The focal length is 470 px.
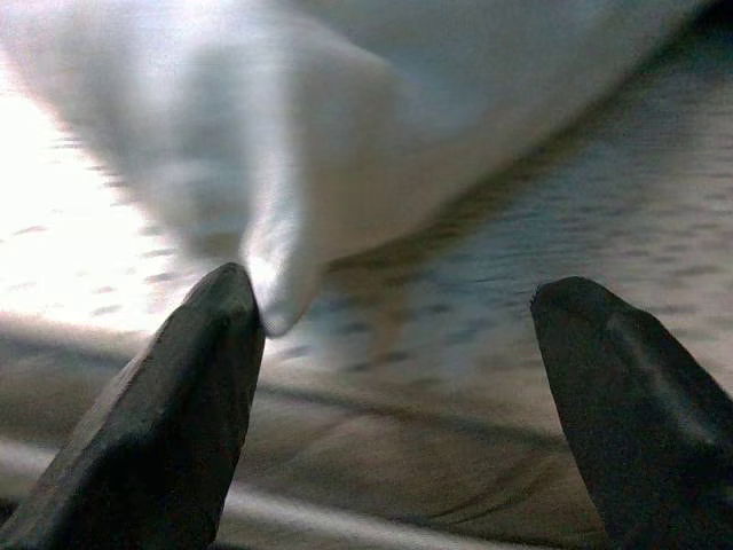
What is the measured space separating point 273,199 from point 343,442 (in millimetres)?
120

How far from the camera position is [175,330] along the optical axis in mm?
69

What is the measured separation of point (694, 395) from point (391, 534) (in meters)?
0.162

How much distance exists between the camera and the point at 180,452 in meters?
0.061

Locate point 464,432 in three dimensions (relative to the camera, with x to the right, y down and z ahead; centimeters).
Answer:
(3.3, 5.6, 16.1)

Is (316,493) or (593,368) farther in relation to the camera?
(316,493)

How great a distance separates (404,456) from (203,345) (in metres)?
0.121

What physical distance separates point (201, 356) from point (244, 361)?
0.017 meters

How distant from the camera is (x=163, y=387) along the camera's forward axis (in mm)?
60

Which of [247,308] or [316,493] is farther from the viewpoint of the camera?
[316,493]

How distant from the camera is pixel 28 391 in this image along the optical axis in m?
0.185

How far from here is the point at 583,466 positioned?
0.267ft

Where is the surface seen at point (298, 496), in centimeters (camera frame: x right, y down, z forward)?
(-2.9, 9.2, 18.9)

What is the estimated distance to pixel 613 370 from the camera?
0.070m

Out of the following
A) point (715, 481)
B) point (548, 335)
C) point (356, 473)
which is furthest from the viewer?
point (356, 473)

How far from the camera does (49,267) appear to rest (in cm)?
20.0

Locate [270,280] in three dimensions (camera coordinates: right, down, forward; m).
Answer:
(-0.018, 0.001, 0.083)

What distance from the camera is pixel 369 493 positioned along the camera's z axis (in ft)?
0.589

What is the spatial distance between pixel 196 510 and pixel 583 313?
0.069 metres

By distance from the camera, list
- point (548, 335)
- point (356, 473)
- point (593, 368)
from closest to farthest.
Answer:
point (593, 368) < point (548, 335) < point (356, 473)

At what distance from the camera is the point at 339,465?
175mm

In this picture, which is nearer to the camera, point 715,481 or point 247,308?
point 715,481
